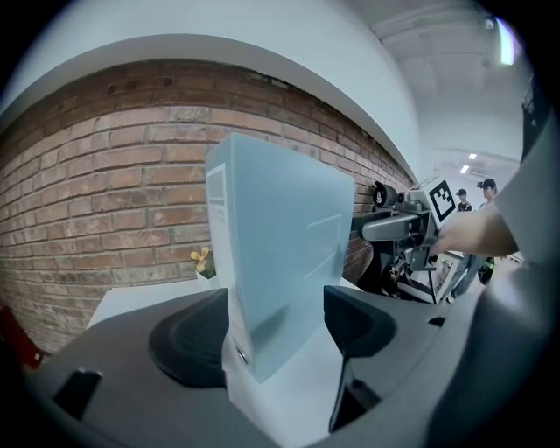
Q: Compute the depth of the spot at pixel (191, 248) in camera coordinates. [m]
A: 0.365 metres
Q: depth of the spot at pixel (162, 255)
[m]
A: 0.322 metres
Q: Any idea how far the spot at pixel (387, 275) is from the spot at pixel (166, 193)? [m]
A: 1.167 metres
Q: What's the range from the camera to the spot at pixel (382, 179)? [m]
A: 0.895 metres
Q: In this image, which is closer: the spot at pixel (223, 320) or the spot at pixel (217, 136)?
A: The spot at pixel (223, 320)
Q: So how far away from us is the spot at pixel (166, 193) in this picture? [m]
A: 0.298 metres
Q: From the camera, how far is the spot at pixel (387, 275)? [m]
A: 0.682 metres
